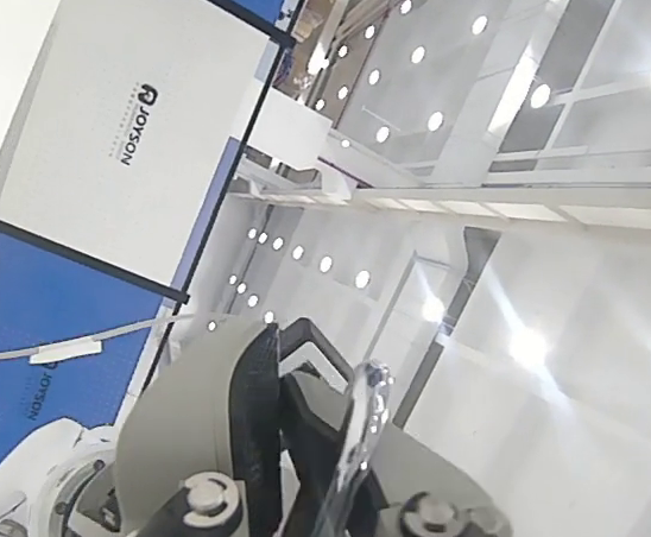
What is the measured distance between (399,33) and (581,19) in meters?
2.17

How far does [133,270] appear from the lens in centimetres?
290.5

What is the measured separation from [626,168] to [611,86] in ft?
2.28

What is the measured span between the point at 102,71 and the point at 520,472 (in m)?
3.77

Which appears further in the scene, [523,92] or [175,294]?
[523,92]

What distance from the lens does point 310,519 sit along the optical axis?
0.334 ft

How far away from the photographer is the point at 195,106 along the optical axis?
9.569ft

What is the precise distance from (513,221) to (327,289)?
237.5 cm

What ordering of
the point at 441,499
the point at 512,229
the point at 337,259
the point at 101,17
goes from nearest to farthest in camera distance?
the point at 441,499, the point at 101,17, the point at 512,229, the point at 337,259

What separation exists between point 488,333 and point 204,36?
321.7 cm

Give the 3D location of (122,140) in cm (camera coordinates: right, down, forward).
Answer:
(-96.9, -60.4, 283.3)

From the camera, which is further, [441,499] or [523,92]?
[523,92]

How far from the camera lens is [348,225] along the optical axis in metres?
6.66

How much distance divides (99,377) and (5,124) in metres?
2.64

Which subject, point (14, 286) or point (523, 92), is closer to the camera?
point (14, 286)

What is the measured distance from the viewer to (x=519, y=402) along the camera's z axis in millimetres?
4398

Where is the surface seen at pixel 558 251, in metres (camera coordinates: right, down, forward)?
(1.821, -0.127, 4.599)

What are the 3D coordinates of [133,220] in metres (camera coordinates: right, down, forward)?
(-0.954, -0.238, 2.888)

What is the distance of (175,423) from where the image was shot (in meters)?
0.10

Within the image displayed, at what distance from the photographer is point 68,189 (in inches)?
109.48

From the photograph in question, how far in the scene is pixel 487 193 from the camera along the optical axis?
4793 millimetres

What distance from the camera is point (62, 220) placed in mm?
2787

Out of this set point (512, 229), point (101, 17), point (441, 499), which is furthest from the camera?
point (512, 229)
